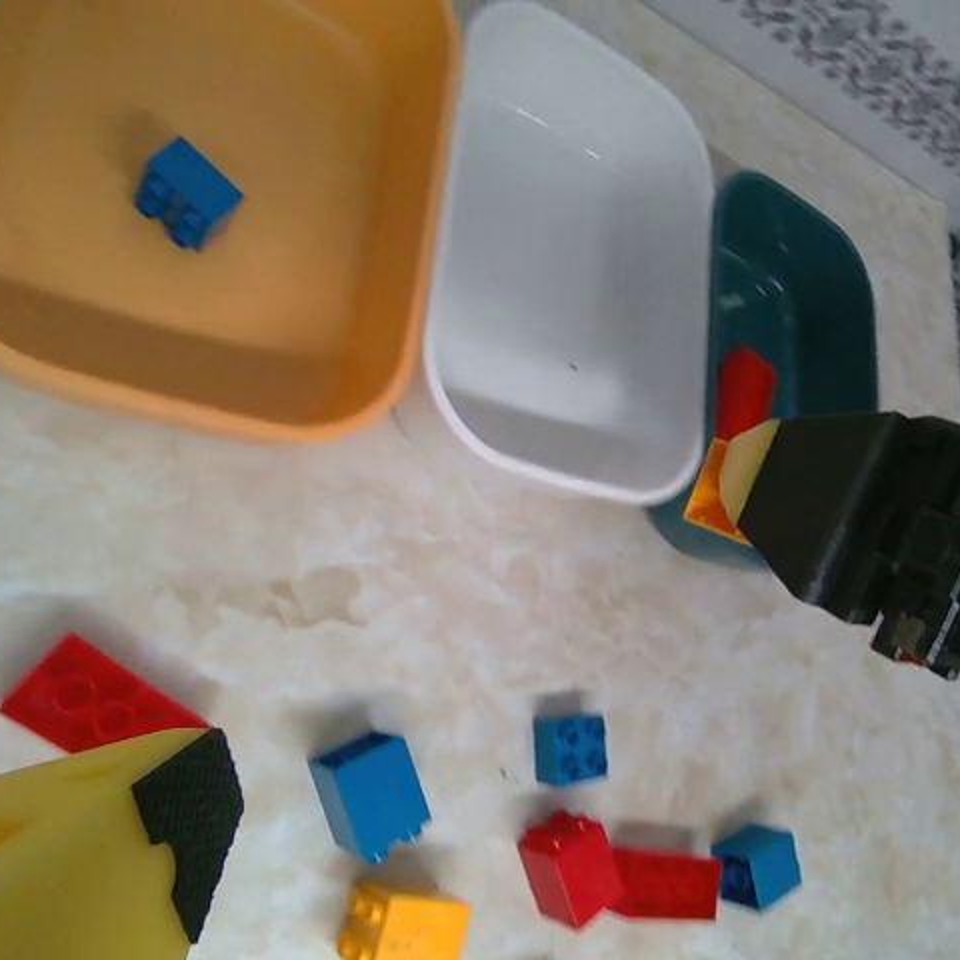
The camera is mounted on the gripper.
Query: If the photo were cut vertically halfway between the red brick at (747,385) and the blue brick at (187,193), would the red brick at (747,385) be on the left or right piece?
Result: Right
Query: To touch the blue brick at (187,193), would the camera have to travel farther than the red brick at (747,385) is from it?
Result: No
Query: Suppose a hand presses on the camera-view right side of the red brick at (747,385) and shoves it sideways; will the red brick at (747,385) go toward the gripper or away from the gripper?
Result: Toward the gripper
